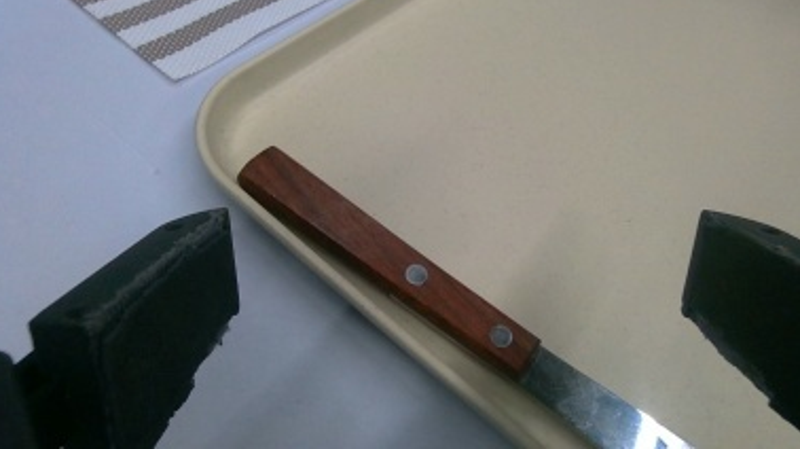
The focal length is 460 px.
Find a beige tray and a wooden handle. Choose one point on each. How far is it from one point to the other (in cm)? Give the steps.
Beige tray: pixel (604, 87), depth ≈ 19.6 cm
Wooden handle: pixel (301, 200), depth ≈ 13.5 cm
Offset across the image ≈ 12.3 cm
Depth offset = 19.6 - 13.5 = 6.1 cm
Total distance = √(offset across the image² + depth offset²) = √(12.3² + 6.1²) = 13.7 cm
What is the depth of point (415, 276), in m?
0.126
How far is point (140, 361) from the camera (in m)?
0.059
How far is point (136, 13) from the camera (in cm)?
18.7
